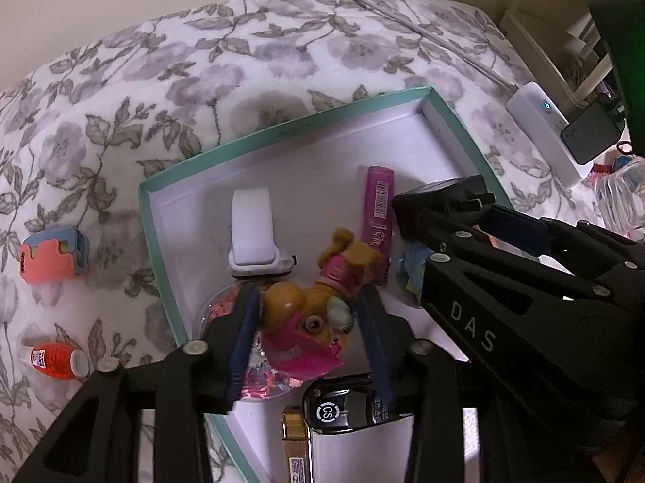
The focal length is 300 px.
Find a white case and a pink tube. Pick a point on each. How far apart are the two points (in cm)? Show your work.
White case: at (251, 231), depth ≈ 13.7 cm
Pink tube: at (378, 217), depth ≈ 18.7 cm
Offset in the image plane ≈ 7.2 cm
Depth offset = 18.7 - 13.7 = 5.0 cm
Straight-line distance = √(offset in the image plane² + depth offset²) = √(7.2² + 5.0²) = 8.8 cm
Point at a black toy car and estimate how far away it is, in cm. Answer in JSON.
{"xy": [346, 406], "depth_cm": 12.8}
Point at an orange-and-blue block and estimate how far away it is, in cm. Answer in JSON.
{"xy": [52, 255], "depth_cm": 16.1}
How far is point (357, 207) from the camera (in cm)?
20.1
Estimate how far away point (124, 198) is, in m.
0.199
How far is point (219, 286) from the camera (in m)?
0.180
